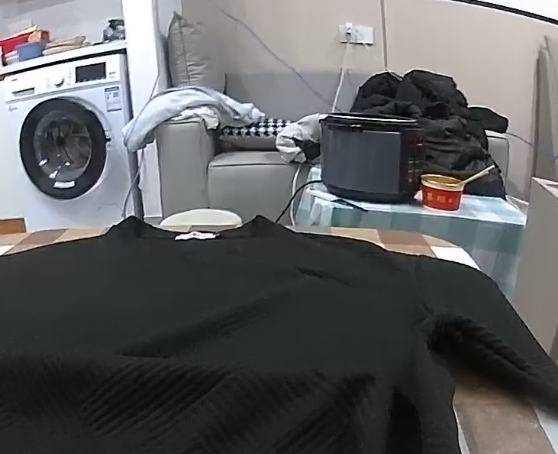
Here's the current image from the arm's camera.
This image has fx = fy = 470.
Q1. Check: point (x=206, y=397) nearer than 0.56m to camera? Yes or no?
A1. Yes.

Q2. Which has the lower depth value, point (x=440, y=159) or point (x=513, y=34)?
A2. Point (x=440, y=159).

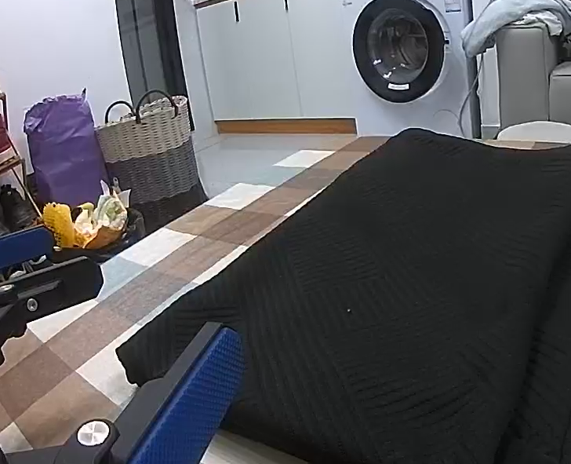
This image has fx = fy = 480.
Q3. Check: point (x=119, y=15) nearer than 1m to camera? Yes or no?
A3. No.

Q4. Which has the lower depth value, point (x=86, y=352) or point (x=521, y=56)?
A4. Point (x=86, y=352).

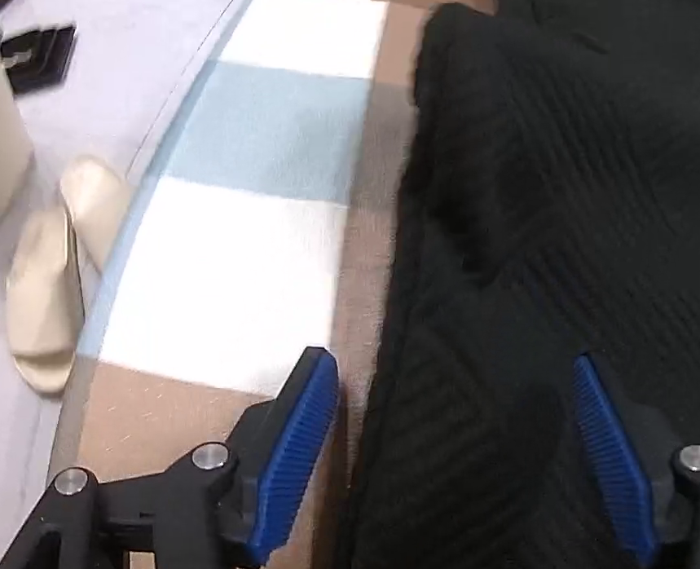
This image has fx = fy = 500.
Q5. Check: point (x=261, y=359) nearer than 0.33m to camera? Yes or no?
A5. Yes.

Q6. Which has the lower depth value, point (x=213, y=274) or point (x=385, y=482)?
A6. Point (x=385, y=482).

